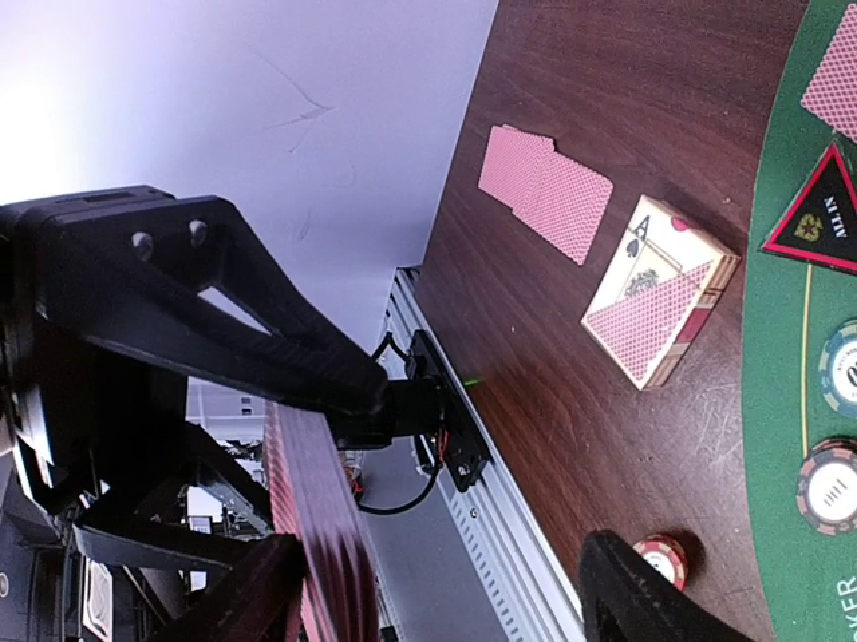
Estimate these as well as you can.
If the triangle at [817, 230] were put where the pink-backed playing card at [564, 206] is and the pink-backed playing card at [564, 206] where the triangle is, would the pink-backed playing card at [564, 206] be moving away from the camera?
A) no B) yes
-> A
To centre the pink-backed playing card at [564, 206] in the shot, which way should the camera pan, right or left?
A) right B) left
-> A
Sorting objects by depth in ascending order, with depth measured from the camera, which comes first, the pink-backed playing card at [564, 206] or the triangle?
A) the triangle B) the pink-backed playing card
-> A
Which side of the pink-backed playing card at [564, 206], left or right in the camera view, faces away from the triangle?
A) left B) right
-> A
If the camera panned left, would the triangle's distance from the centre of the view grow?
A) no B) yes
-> B
